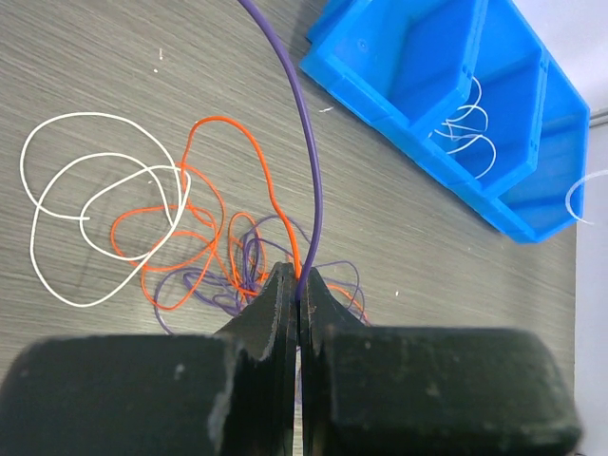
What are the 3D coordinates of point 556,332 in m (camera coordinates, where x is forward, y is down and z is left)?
(0.690, 0.191, -0.470)

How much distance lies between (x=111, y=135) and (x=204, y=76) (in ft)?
0.349

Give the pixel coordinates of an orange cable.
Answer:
[219, 119]

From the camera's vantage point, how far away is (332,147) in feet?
1.423

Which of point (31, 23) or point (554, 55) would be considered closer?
point (31, 23)

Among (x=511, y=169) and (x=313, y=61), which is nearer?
(x=313, y=61)

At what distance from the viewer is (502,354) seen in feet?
0.108

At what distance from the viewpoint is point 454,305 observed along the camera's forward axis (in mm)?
528

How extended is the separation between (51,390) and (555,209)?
2.185 feet

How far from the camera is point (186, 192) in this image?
0.333 metres

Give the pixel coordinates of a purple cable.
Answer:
(315, 171)

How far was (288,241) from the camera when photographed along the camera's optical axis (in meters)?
0.387

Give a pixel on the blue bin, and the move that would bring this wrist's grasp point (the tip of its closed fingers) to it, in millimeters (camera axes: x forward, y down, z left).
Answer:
(418, 57), offset (332, -243, -151)

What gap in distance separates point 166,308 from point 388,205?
0.291m

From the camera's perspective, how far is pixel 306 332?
0.083m

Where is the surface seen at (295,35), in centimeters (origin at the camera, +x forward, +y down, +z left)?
(42.0, -22.1, 1.0)

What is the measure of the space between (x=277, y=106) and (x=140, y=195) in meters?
0.172

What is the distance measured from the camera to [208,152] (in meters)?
0.349

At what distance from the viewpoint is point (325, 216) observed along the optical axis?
41.7 cm

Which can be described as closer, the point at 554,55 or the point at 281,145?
the point at 281,145
